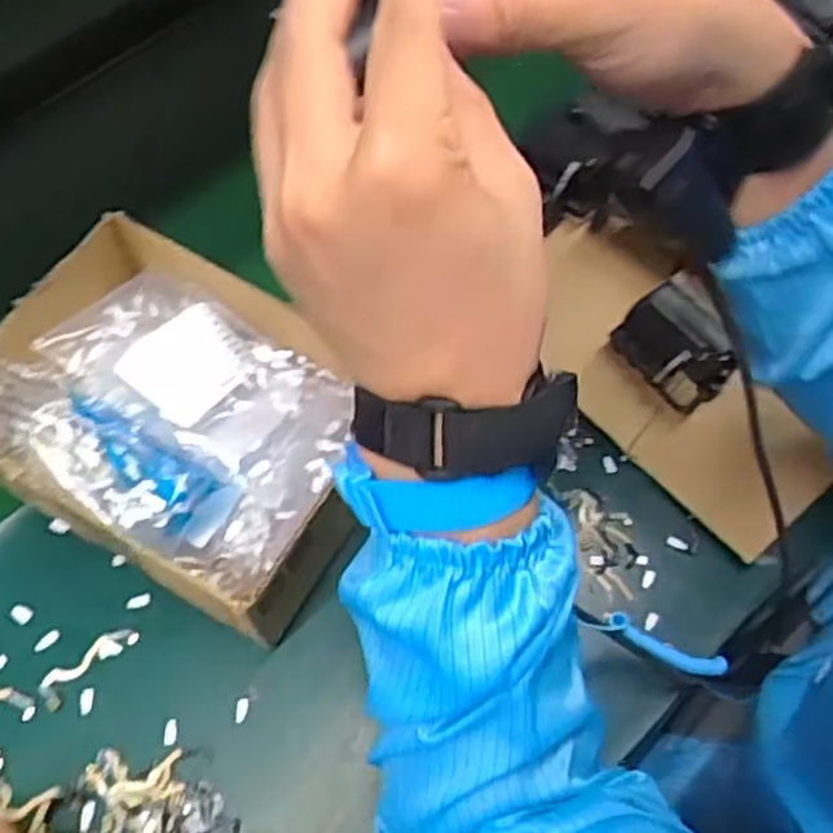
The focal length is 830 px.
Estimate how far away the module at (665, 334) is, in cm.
51.5
